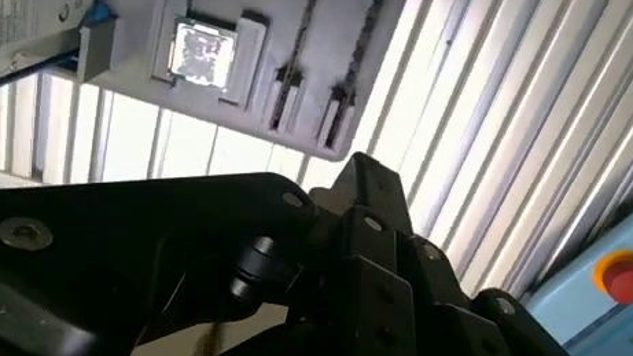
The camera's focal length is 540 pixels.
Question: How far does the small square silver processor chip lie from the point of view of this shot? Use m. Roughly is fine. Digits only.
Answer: 0.32

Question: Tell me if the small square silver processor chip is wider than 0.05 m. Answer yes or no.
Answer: no

